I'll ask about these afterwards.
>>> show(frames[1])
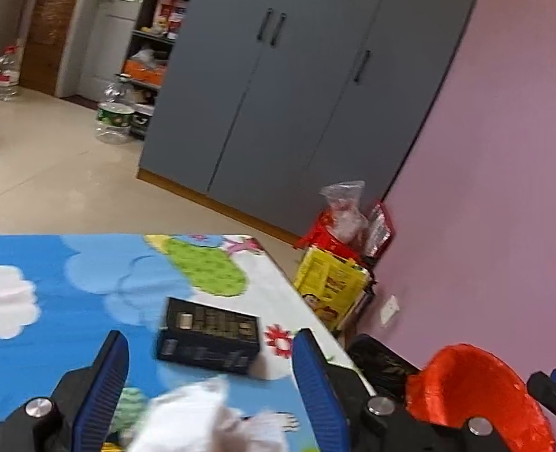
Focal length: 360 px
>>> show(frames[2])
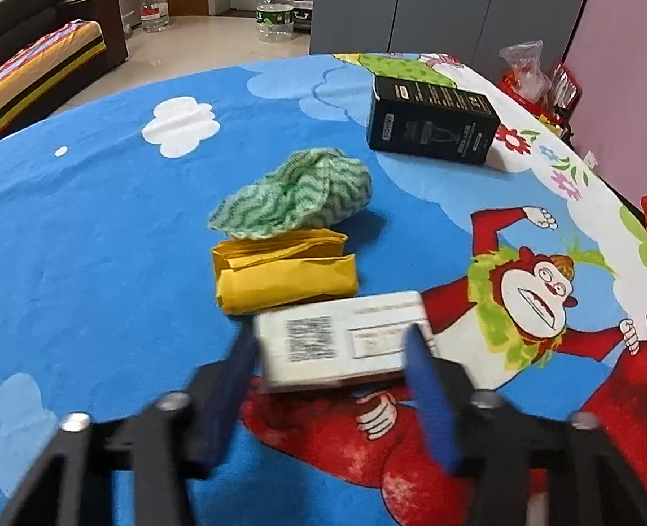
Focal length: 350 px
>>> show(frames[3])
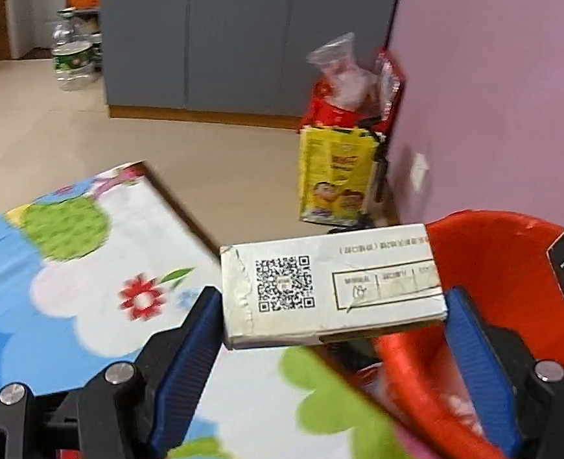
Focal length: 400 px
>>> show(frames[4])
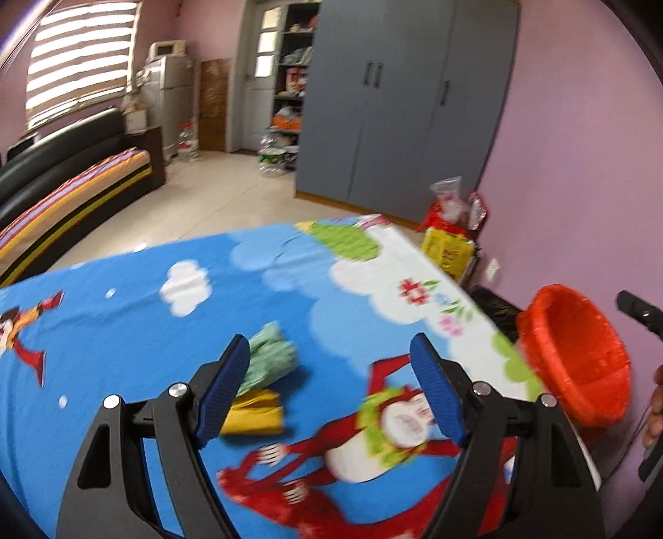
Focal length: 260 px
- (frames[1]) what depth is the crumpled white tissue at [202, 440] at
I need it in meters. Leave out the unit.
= 0.16
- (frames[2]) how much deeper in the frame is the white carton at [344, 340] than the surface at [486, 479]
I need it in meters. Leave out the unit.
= 0.07
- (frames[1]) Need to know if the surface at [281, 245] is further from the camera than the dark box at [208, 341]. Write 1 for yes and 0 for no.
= 1
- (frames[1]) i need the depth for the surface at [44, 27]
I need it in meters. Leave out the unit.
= 2.21
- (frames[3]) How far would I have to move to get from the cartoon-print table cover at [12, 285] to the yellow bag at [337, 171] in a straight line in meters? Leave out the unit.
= 0.97
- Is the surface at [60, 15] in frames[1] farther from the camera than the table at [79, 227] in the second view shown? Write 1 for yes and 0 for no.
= 1
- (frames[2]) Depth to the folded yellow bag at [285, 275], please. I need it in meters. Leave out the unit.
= 0.13
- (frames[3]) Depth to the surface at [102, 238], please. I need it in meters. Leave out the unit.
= 0.34
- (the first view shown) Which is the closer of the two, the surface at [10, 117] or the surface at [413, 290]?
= surface at [413, 290]
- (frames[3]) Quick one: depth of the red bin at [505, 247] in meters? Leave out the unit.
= 0.35
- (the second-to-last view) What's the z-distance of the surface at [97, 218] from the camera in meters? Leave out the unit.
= 0.36
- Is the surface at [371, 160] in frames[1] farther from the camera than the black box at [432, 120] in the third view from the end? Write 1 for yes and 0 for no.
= 1
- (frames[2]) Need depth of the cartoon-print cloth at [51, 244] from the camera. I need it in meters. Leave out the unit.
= 0.16
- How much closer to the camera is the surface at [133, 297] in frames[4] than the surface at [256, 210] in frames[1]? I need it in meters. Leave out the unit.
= 1.58
